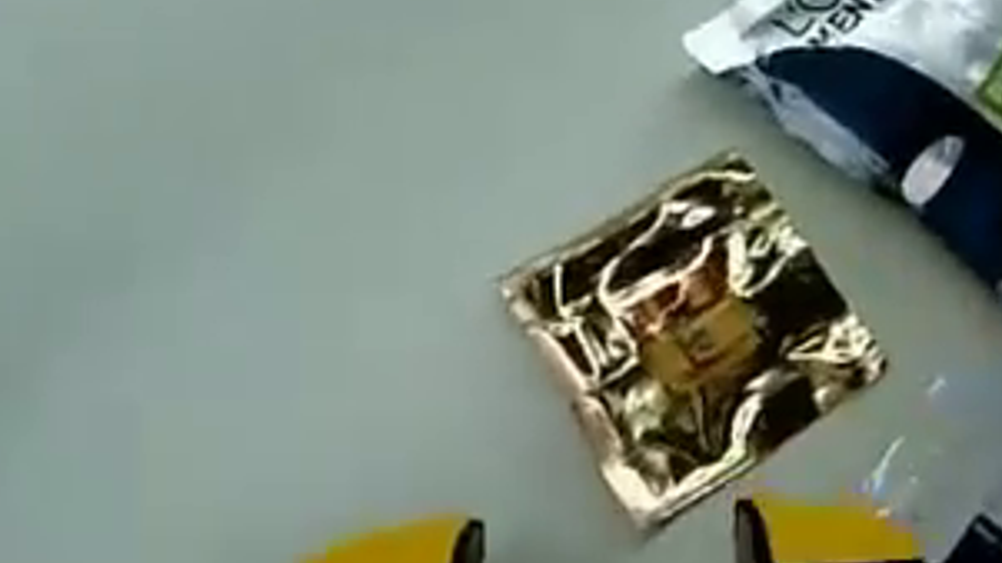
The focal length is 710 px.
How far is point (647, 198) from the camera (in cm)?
16.5
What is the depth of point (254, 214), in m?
0.177
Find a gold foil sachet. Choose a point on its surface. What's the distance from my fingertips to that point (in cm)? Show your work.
Where the fingertips would meet: at (565, 456), depth ≈ 12.4 cm
Gold foil sachet: at (694, 328), depth ≈ 15.0 cm
Forward = object depth − fingertip depth = 15.0 − 12.4 = 2.6 cm
Right of the fingertips ≈ 2.8 cm
Down from the fingertips ≈ -1.9 cm
Distance = √(forward² + right² + down²) = √(2.6² + 2.8² + (-1.9)²) = 4.3 cm
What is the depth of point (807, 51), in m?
0.171
